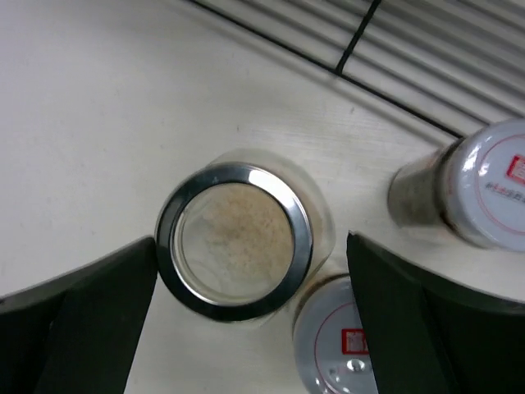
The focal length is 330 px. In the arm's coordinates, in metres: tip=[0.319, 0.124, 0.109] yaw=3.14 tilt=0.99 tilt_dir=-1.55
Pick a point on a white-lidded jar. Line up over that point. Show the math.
White-lidded jar: pixel (463, 192)
Going straight down, the gripper lands at: (252, 241)
Offset right in the image ~ 0.096 m
Offset up in the image ~ 0.020 m
Image right, in the arm's axes = (cos(yaw), sin(yaw)) = (cos(3.14), sin(3.14)) = (-1.000, 0.002)
Image up, in the arm's axes = (-sin(yaw), cos(yaw)) = (-0.002, -1.000)
Move = offset right * image right + offset up * image up = 0.096 * (-1.000, 0.002) + 0.020 * (-0.002, -1.000) = (-0.096, -0.020) m
Goal = tip + move = (0.319, 0.124) + (-0.096, -0.020) = (0.223, 0.104) m
Length of the move = sqrt((-0.096)**2 + (-0.020)**2) = 0.098 m
Lined up already (within 0.02 m)? 0.098 >= 0.02, so no
